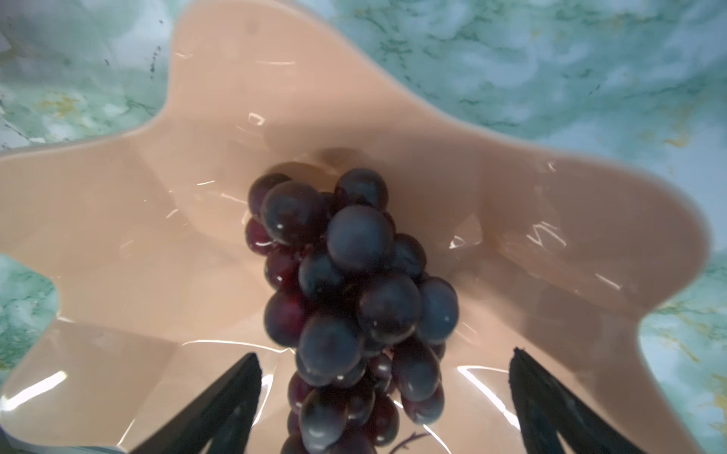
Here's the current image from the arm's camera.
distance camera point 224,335 Close to 14.1 centimetres.
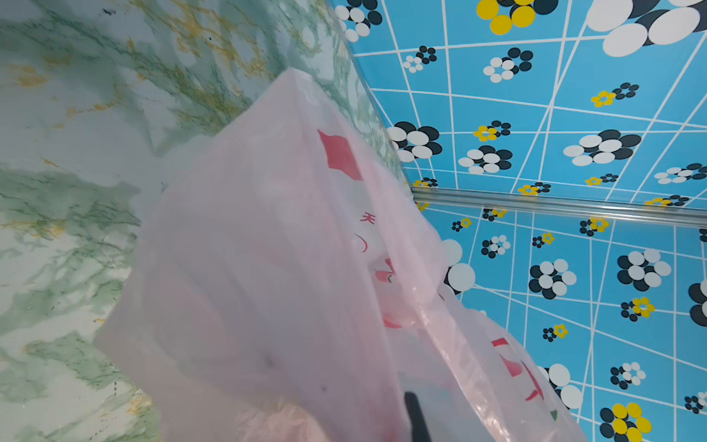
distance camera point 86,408 Close to 28.0 centimetres.
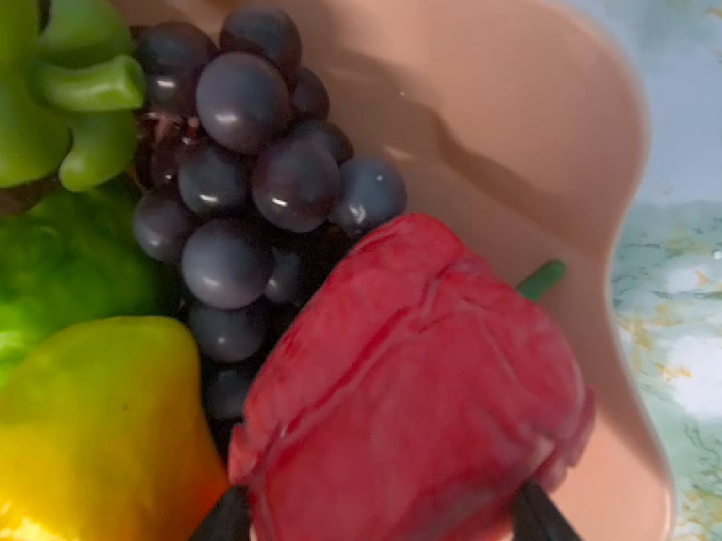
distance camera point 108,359 Close to 9.6 centimetres.
